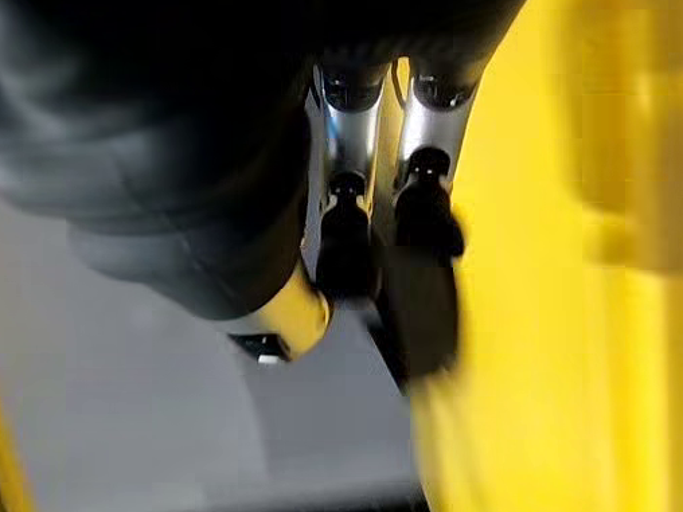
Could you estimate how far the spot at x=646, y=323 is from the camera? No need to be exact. around 172mm
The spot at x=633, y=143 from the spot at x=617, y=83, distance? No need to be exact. around 23mm
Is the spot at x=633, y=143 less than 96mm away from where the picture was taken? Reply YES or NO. NO
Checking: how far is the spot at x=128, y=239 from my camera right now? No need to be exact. around 66mm
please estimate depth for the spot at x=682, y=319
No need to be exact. around 167mm
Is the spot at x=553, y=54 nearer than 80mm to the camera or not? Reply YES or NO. NO
